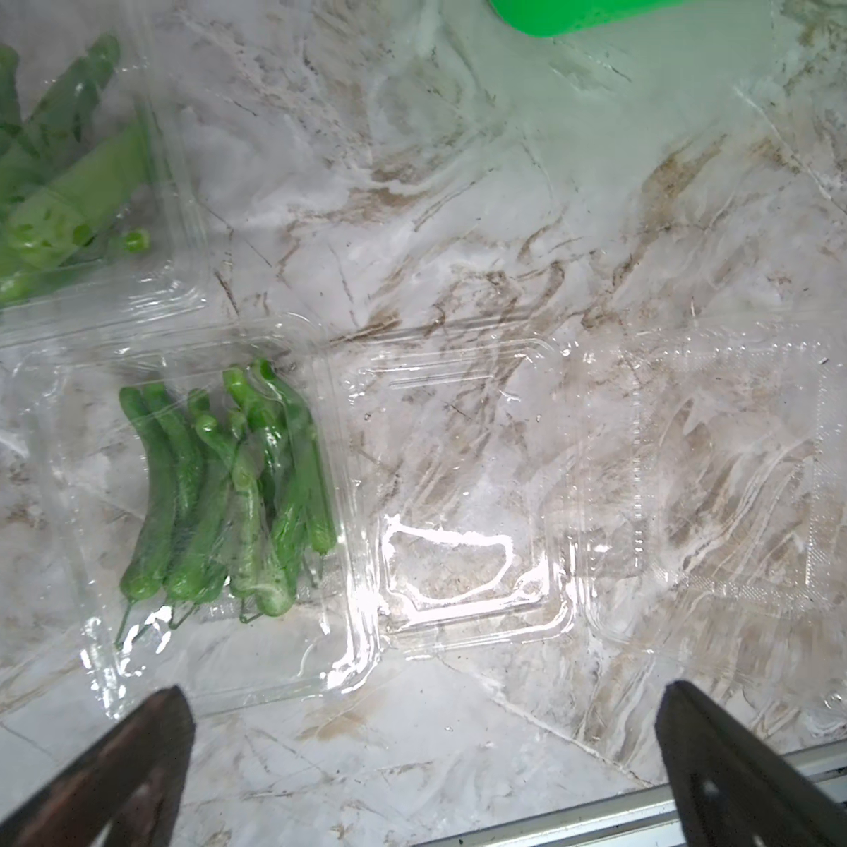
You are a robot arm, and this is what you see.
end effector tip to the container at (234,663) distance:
0.243m
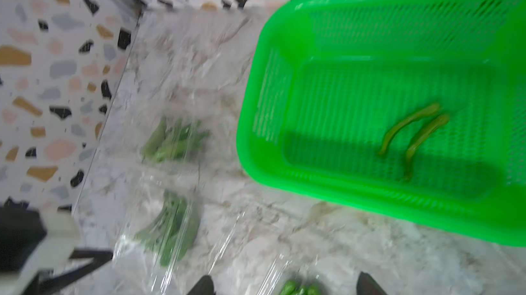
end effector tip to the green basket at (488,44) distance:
0.386m
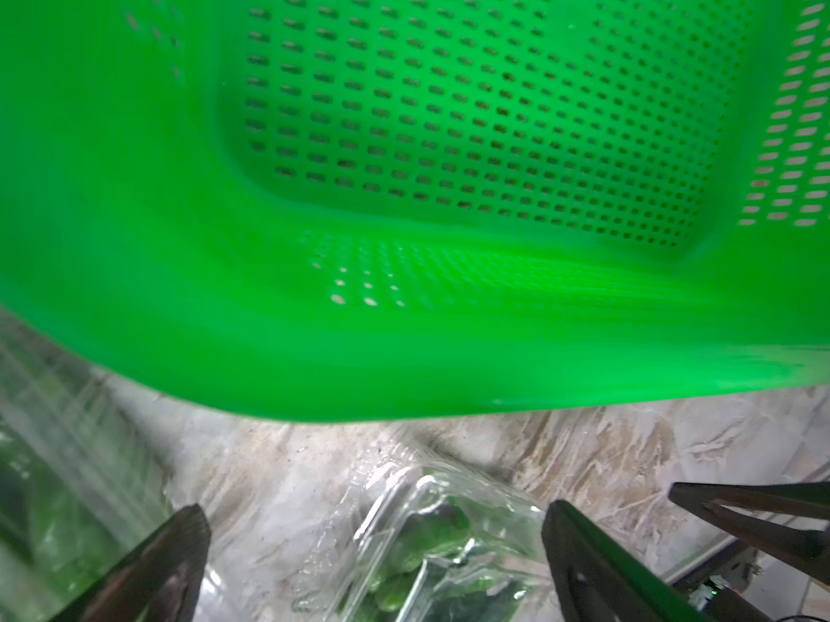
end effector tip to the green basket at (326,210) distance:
0.106m
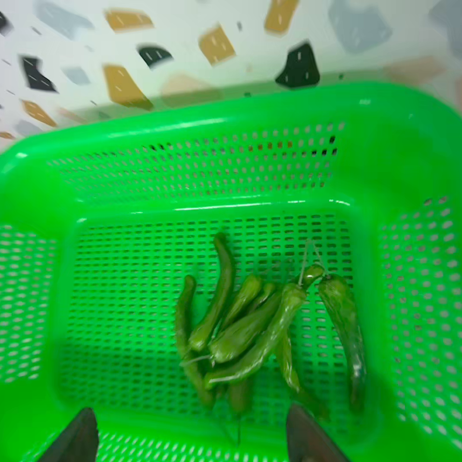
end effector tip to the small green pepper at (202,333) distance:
0.147m
